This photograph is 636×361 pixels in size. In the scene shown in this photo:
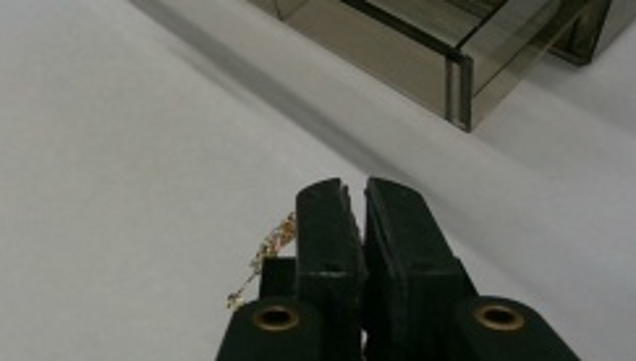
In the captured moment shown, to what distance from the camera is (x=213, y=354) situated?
0.168 meters

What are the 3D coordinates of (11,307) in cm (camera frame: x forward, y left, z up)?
(18.6, 10.2, -4.2)

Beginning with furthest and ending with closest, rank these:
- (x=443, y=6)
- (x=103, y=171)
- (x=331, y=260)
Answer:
1. (x=443, y=6)
2. (x=103, y=171)
3. (x=331, y=260)

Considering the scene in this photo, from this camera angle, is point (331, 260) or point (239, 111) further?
point (239, 111)

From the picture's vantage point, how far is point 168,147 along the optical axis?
0.712 ft

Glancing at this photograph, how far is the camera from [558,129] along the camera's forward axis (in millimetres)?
197

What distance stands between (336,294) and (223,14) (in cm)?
20.9

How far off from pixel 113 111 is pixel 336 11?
4.48 inches

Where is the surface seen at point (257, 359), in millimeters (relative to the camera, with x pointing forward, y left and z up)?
(62, 7, -20)

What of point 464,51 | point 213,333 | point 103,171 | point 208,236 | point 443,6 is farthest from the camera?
point 443,6

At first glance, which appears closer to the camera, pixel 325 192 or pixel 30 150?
pixel 325 192

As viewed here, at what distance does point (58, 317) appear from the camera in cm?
18.2

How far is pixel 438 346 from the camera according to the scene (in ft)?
0.247

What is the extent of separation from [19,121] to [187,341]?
0.131 metres

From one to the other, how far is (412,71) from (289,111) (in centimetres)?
7.1

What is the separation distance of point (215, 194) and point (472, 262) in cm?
9.0

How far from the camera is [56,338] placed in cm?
17.7

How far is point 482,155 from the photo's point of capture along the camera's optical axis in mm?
195

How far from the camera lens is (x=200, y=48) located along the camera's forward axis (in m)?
0.247

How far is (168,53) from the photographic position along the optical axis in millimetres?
248

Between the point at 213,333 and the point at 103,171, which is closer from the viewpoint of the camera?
the point at 213,333

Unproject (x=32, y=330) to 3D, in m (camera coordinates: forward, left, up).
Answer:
(0.180, 0.092, -0.049)
